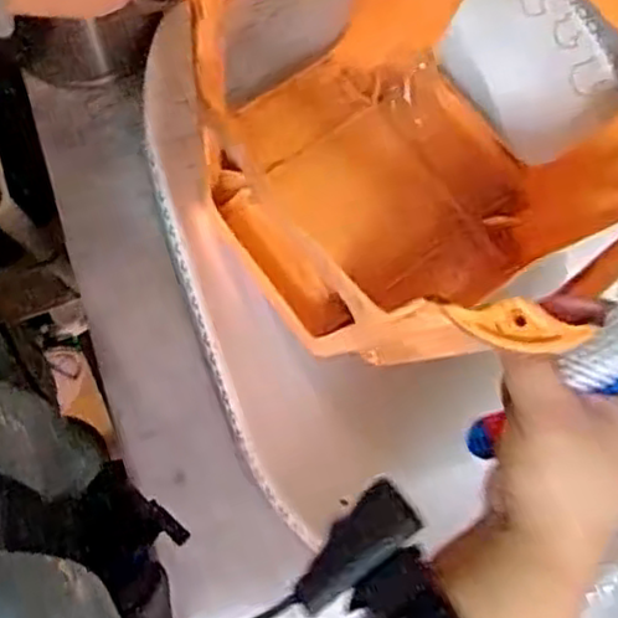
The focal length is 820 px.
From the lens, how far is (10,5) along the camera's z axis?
364 millimetres

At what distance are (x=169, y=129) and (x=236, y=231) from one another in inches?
4.10

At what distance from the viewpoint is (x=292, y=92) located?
2.300ft

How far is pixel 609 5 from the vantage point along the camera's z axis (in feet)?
1.919

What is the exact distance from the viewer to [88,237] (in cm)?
71.8

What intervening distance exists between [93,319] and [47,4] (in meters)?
0.378

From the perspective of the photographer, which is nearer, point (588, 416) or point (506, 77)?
point (588, 416)

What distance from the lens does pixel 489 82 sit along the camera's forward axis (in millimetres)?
778

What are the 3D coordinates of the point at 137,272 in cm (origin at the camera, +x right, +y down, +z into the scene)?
(-15.4, -3.3, 71.6)

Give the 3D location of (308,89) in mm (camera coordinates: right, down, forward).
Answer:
(-3, -191, 706)

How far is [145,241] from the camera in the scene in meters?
0.721

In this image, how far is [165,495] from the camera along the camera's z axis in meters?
0.673

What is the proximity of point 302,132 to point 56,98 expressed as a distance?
0.720 feet

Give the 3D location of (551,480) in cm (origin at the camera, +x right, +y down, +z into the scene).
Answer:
(10.4, 7.4, 40.1)

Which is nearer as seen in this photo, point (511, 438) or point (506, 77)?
point (511, 438)

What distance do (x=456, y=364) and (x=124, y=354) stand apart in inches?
11.82

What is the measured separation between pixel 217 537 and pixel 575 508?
1.138ft

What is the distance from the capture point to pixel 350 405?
79.6 centimetres

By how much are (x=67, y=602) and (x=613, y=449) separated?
0.247 m

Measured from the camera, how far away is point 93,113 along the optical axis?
700mm
